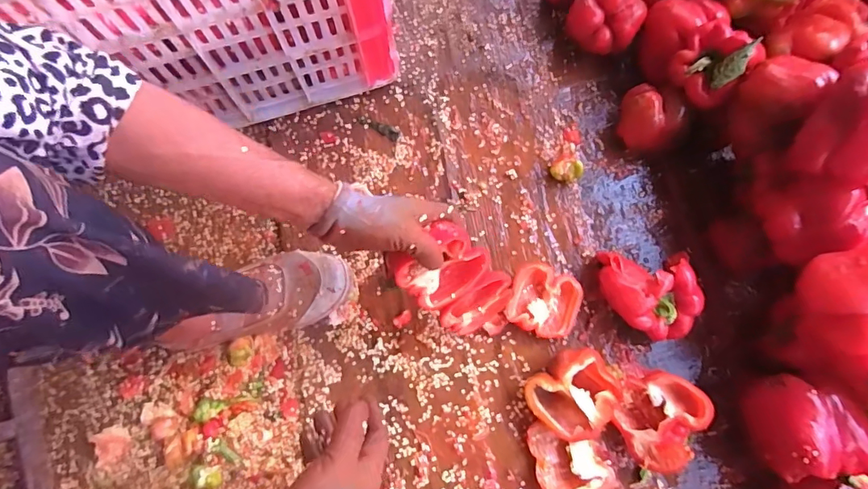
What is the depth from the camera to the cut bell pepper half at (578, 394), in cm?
53.0
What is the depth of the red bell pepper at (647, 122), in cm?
60.8
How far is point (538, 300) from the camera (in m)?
0.548
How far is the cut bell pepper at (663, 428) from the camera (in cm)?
51.4
